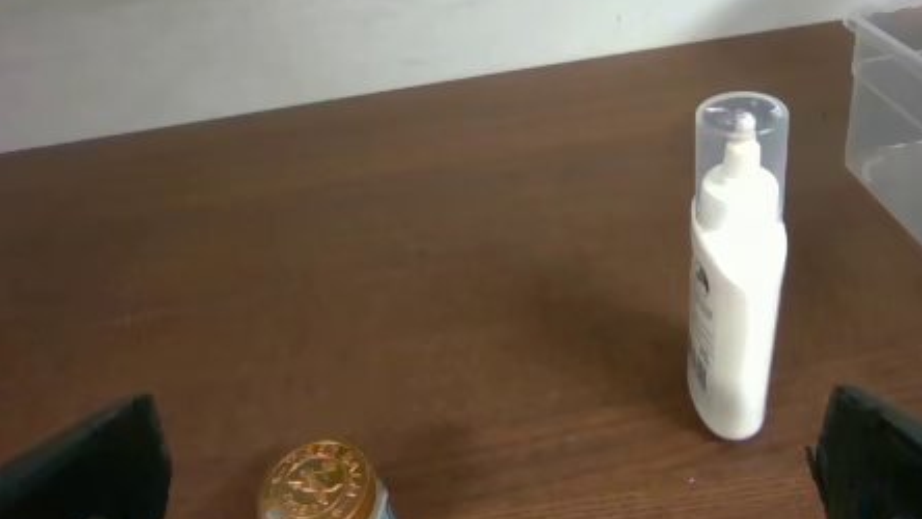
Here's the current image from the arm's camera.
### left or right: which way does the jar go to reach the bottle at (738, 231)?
right

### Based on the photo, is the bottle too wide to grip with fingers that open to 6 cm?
No

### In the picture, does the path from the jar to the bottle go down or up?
up

